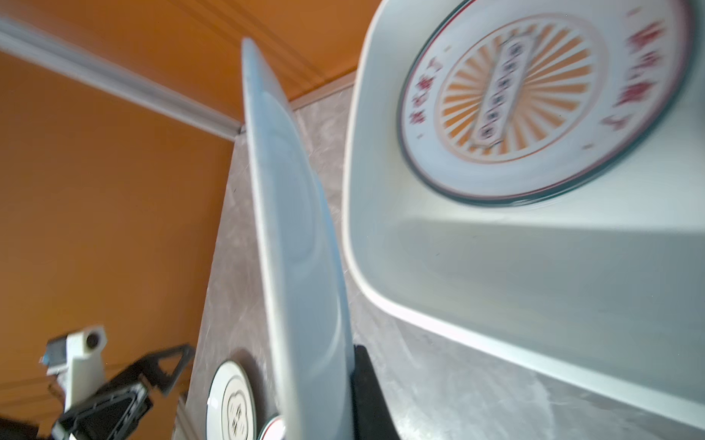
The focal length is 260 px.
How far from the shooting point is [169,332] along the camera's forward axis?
2.167 feet

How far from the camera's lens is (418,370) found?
0.278 m

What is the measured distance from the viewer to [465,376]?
250 millimetres

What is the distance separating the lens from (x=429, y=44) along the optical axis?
0.280 metres

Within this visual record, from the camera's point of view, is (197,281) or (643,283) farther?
(197,281)

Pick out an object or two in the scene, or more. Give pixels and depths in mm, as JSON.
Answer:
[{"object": "sunburst plate", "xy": [516, 99], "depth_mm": 232}]

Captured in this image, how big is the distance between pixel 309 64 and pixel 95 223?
579 mm

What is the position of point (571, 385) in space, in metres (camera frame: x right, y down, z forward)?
(0.164, 0.116, 0.204)

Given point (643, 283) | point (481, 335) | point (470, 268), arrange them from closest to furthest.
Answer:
point (481, 335) → point (643, 283) → point (470, 268)

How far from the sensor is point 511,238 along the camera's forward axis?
0.791 feet

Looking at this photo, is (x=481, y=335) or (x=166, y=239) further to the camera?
(x=166, y=239)

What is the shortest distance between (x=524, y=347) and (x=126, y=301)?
78.9 cm

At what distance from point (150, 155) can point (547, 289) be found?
0.804 m

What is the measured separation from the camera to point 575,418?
200mm

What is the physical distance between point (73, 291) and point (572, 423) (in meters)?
0.837

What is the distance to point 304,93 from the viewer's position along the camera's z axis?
21.50 inches

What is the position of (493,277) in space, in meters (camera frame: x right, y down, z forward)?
(0.130, 0.050, 0.246)

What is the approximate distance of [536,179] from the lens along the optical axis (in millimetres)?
206
